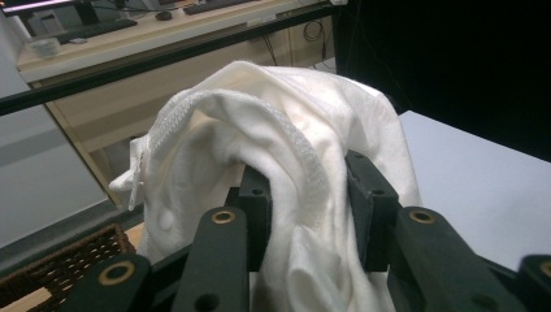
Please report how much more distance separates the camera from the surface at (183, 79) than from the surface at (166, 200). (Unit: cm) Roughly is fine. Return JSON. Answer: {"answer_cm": 124}
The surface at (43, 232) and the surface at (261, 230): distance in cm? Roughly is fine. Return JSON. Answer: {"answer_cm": 162}
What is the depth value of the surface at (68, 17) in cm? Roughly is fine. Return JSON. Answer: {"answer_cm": 140}
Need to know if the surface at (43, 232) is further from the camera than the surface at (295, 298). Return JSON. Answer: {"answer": true}
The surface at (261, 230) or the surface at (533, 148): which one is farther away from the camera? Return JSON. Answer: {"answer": "surface at (533, 148)"}
